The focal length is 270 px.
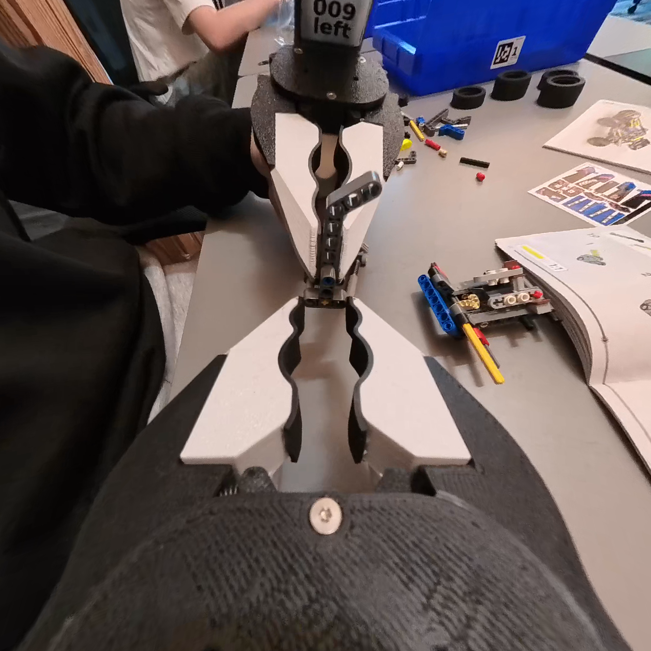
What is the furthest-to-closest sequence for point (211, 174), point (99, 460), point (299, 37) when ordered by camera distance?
point (211, 174)
point (99, 460)
point (299, 37)

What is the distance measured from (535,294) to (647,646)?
15.7 cm

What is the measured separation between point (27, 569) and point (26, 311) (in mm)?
149

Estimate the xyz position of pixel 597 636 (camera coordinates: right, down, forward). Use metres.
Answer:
(0.040, 0.046, 0.040)

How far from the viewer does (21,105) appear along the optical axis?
0.230m

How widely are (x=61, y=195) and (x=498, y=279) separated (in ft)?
1.361

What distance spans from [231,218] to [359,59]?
0.187m

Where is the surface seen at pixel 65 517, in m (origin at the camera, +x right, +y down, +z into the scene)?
(-0.161, 0.119, 0.169)

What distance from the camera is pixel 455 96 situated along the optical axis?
382 mm

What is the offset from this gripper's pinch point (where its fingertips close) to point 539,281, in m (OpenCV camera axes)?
(0.149, -0.016, 0.037)

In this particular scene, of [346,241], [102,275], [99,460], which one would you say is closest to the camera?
[346,241]

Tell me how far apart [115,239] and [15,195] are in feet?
0.293

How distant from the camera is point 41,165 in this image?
0.848ft

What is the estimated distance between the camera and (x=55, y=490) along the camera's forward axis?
164 mm

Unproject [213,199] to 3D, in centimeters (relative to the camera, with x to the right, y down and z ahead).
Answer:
(-11.8, -13.2, 28.6)

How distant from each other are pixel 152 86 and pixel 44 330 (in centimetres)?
137.8

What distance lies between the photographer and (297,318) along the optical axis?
11.9 centimetres

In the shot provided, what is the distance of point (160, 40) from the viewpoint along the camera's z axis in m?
0.999

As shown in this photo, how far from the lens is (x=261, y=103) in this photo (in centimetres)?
15.8

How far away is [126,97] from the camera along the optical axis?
0.895ft

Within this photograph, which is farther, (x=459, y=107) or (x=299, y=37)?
(x=459, y=107)

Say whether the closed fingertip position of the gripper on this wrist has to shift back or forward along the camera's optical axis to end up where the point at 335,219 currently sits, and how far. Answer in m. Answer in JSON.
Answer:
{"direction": "back", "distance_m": 0.039}

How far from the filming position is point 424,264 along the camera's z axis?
23.1 centimetres

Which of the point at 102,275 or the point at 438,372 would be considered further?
the point at 102,275

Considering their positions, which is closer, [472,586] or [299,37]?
[472,586]

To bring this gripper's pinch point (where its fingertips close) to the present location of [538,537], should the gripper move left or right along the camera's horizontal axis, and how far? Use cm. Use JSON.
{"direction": "right", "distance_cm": 3.9}

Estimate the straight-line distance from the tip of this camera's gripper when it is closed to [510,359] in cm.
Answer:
12.6
